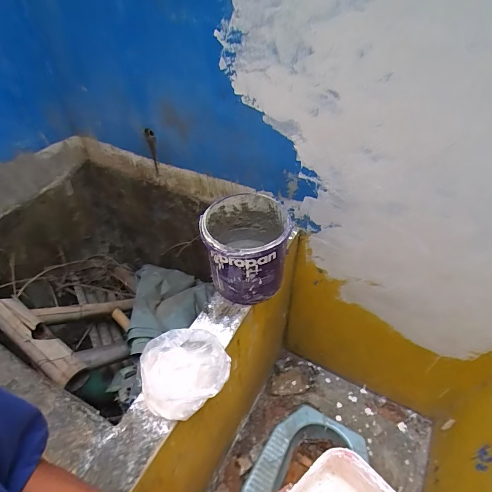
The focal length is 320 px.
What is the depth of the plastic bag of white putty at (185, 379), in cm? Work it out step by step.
Edges: (185, 328), (185, 420)
True span ≈ 17.0 cm
Span in the image = 420 - 328 = 92 px
Depth = focal length · true span / span in the image = 320 · 17.0 / 92 = 59.1 cm
